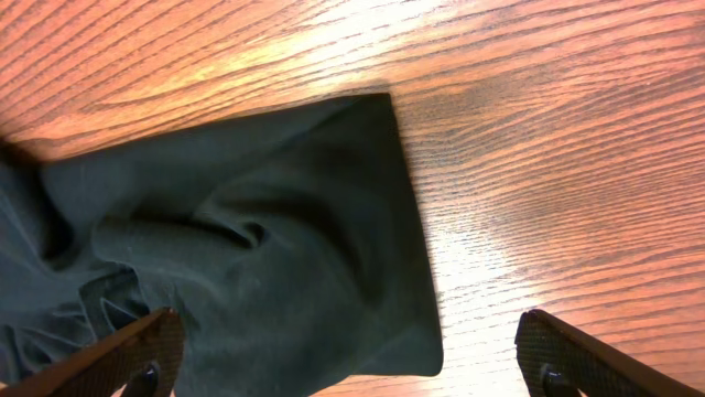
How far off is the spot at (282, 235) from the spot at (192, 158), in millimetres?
I get 73 mm.
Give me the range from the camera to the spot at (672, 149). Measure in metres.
Looks like 0.170 m.
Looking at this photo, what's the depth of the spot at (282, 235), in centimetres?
The spot at (282, 235) sits about 20.3 cm away.
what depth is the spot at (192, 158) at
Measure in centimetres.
Approximately 21.4 cm.
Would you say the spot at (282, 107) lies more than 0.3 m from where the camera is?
No
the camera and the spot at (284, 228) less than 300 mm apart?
Yes
